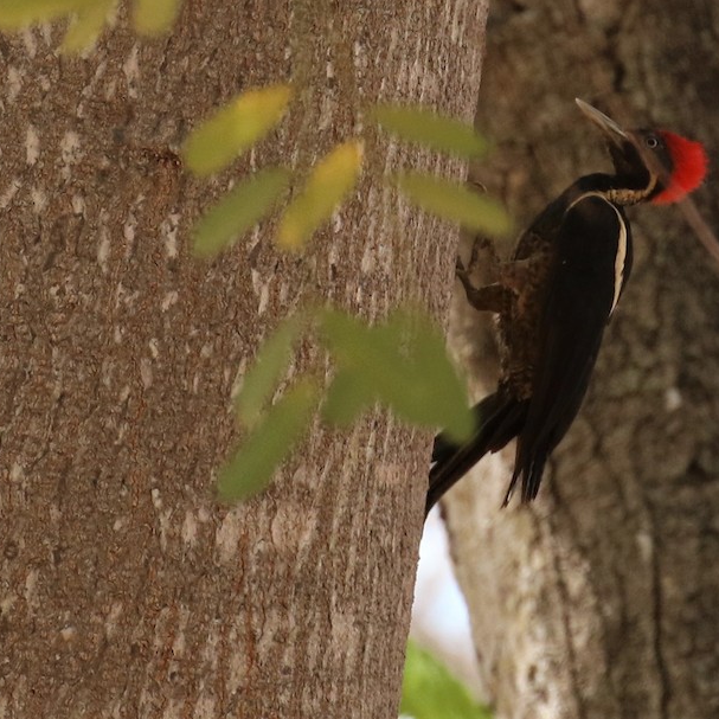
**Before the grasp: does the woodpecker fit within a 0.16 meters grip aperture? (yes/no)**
yes

